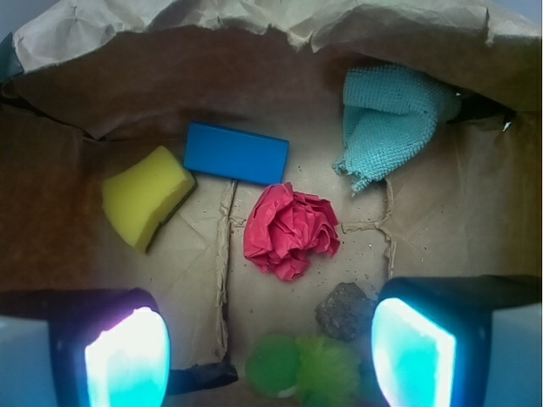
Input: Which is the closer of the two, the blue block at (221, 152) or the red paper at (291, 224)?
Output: The red paper.
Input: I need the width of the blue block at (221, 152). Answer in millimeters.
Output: 28 mm.
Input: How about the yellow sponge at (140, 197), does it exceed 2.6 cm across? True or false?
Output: True.
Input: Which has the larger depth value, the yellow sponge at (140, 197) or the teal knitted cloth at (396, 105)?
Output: The yellow sponge.
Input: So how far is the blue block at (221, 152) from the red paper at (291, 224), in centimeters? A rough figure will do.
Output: 6 cm.
